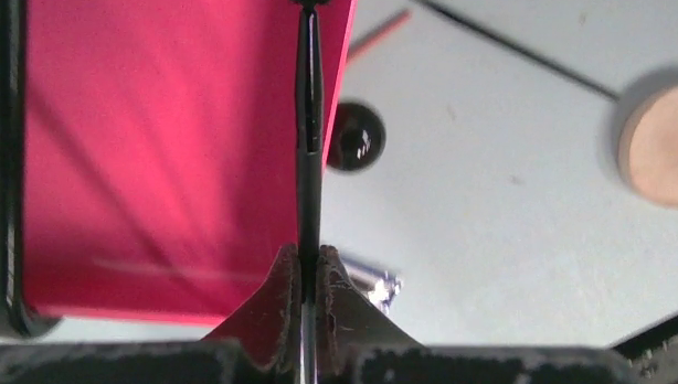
What's the distance from my viewpoint to point (562, 159)?
35.0 cm.
What's the distance from my viewpoint to point (211, 60)?
19.1 cm.
What's the distance from my viewpoint to point (162, 272)?
20.8 cm.
What's the distance from my viewpoint to point (355, 201)?
34.7 cm.
What's the distance from my viewpoint to point (351, 331)?
8.0 cm.
What's the distance from my viewpoint to point (279, 60)?
19.4 cm.
Distance of point (102, 147) from the lens?
19.3 cm.
